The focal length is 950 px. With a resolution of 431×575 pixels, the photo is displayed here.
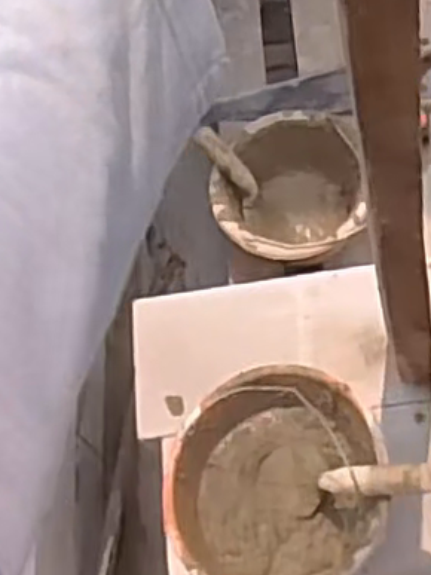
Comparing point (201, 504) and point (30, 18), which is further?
point (201, 504)

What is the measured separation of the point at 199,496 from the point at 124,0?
0.912 meters

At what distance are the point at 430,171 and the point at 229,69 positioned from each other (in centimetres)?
42.9

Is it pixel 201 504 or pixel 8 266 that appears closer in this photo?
pixel 8 266

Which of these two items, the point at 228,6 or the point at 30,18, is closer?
the point at 30,18

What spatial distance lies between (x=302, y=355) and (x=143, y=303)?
0.230 metres

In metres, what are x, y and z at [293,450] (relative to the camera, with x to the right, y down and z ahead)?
(0.093, 0.191, 1.139)

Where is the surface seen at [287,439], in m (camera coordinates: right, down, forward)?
(0.087, 0.180, 1.161)

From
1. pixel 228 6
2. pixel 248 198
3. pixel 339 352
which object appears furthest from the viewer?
pixel 228 6

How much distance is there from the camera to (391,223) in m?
0.744

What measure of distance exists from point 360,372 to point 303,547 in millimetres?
261

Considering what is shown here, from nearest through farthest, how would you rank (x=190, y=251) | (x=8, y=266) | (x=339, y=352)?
(x=8, y=266), (x=339, y=352), (x=190, y=251)

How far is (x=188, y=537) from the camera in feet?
3.549

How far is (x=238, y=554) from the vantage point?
110.3cm

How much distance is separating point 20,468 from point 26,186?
0.253 ft

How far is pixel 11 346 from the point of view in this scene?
263 mm

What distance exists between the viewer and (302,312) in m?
1.303

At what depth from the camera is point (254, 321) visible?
1.309 meters

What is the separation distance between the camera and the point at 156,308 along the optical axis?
1.316 metres

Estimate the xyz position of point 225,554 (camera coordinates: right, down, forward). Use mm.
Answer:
(12, 297, 1100)

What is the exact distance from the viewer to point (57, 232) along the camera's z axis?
0.270 meters

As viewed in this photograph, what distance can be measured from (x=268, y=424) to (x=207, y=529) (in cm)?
13.9

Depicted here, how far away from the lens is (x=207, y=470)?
1144 mm
